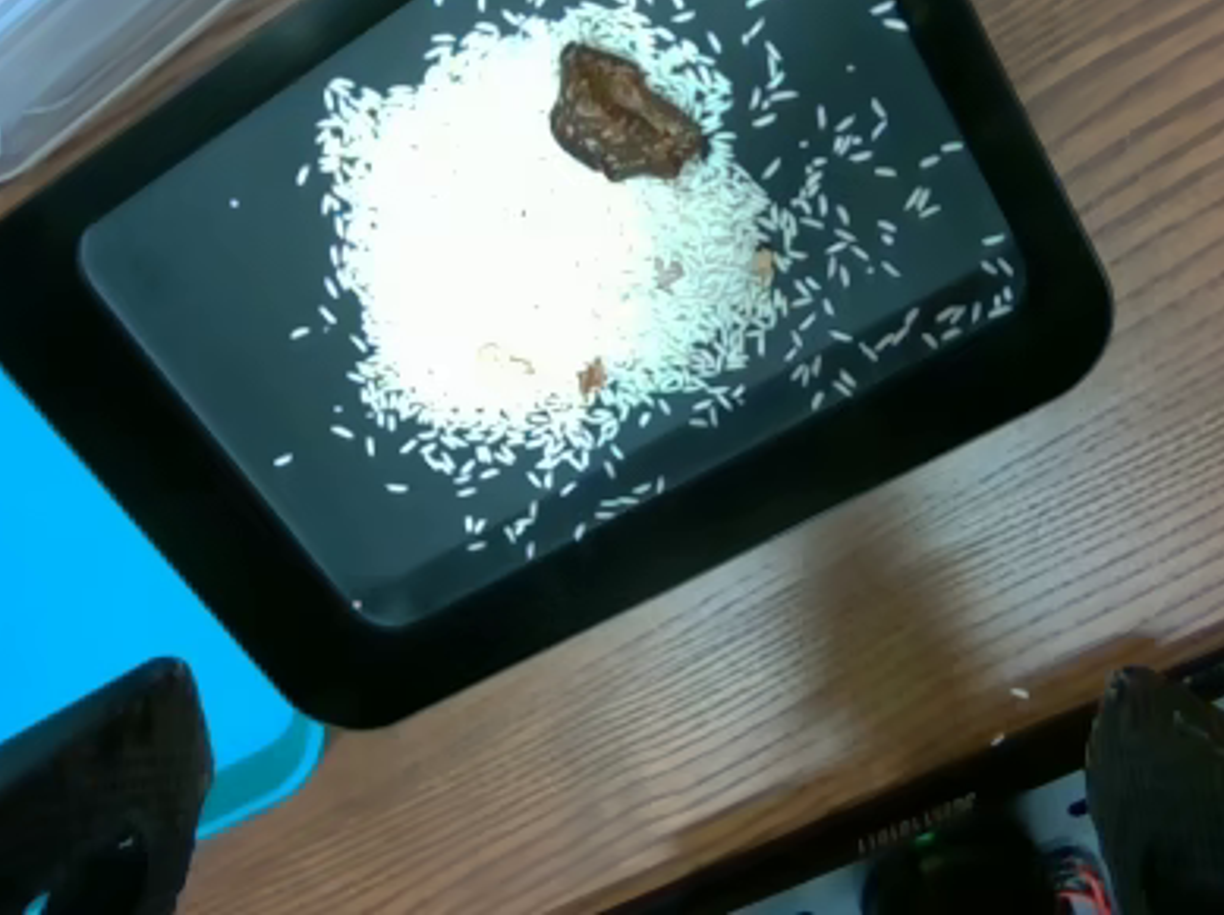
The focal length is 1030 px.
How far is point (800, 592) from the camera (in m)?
0.342
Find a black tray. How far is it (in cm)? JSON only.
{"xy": [999, 366], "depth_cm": 29.9}
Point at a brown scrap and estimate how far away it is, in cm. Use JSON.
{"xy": [627, 108], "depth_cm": 28.3}
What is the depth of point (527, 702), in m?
0.366
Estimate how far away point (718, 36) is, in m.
0.279
